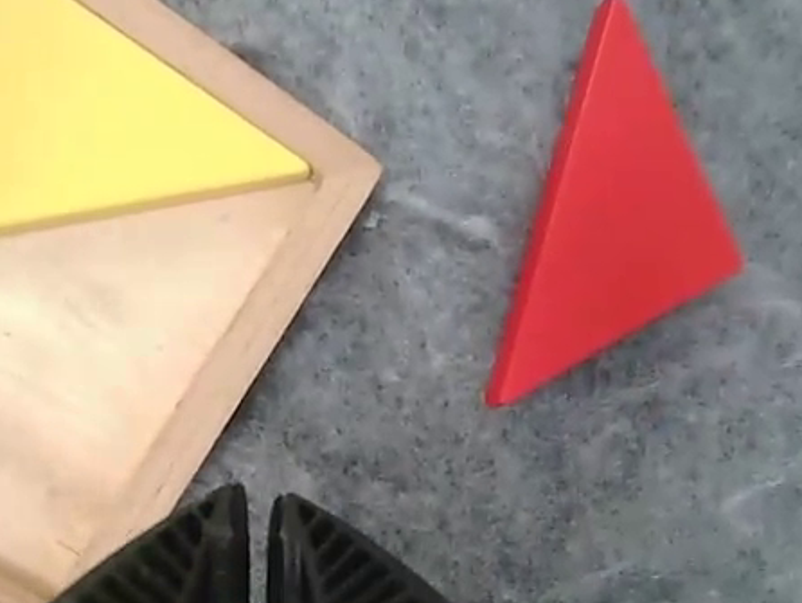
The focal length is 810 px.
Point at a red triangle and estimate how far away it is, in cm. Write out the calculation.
Position in the image: (612, 222)
Edges: (541, 196), (741, 255)
Size in the image = sqrt((741 - 541)^2 + (255 - 196)^2) = 209 px
Actual size: about 4.9 cm
Depth = focal length * actual size / size in the image = 810 * 4.9 / 209 = 19.0 cm
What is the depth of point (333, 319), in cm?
17.7
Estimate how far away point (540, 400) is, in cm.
18.7
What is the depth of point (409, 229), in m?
0.18
